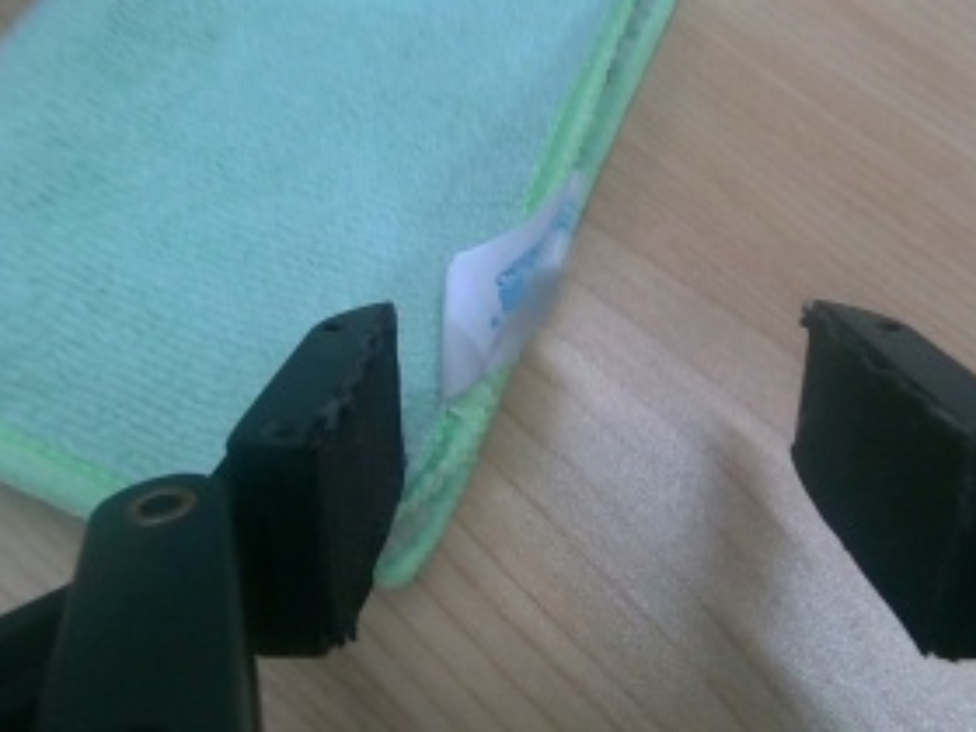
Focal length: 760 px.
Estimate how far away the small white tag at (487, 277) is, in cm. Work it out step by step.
Physical size ≈ 1.9 cm
Opposite edges: (452, 267), (552, 295)
Apparent size = √((552 - 452)² + (295 - 267)²) = 104 px
Distance from the camera = focal length · physical size / apparent size = 760 · 1.9 / 104 = 13.9 cm
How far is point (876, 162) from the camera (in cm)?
15.0
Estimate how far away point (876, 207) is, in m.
0.145
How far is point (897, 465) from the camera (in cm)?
7.8
